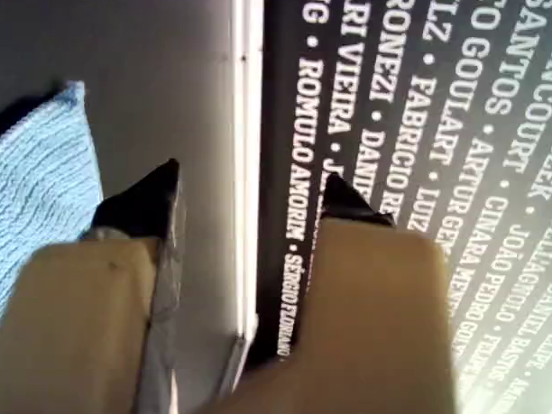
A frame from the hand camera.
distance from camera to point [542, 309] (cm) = 73.8
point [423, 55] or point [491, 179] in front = point [423, 55]
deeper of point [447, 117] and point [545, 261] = point [545, 261]
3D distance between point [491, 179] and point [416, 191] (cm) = 9.2
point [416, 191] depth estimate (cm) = 65.2
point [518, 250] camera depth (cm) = 67.5
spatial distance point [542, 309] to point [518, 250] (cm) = 13.4
